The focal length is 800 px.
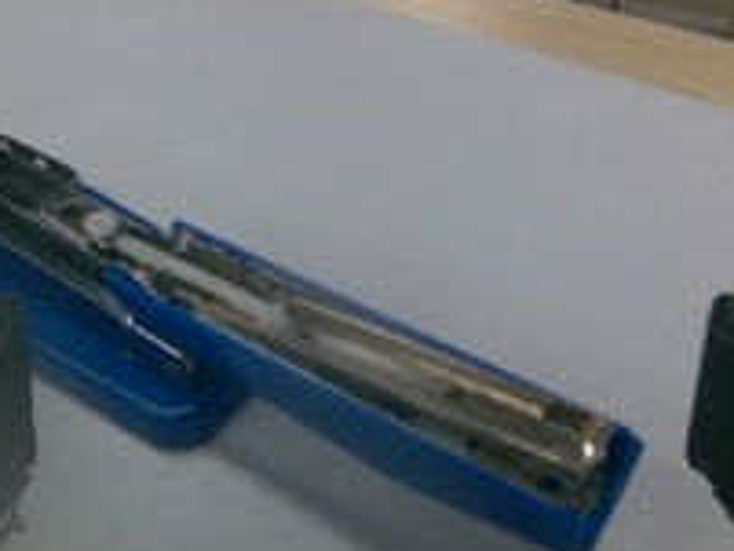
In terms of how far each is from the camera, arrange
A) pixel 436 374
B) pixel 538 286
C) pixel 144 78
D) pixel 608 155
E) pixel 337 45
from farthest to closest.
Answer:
1. pixel 337 45
2. pixel 144 78
3. pixel 608 155
4. pixel 538 286
5. pixel 436 374

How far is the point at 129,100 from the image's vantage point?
0.29 m

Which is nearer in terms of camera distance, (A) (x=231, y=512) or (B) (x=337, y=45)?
(A) (x=231, y=512)

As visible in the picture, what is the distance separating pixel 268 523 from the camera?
0.17 meters

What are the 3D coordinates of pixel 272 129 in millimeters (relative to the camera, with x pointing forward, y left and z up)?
(276, 34, 51)

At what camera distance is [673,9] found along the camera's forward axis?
135.2 centimetres

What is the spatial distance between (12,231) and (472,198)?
0.14 metres

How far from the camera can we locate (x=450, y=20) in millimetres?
394

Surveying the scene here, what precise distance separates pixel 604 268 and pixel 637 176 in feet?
0.16

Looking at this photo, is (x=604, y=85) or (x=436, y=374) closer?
(x=436, y=374)

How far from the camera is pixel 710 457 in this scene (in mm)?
97

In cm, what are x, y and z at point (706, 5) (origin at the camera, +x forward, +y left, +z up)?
(132.8, -53.8, 43.3)

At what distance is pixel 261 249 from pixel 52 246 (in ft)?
0.20

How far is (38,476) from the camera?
0.560 ft

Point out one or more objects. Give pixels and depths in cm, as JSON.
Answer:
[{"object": "stapler", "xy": [246, 352], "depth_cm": 16.2}]

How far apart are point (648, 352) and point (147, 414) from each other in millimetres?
125

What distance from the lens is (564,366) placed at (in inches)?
8.00

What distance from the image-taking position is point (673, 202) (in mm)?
254
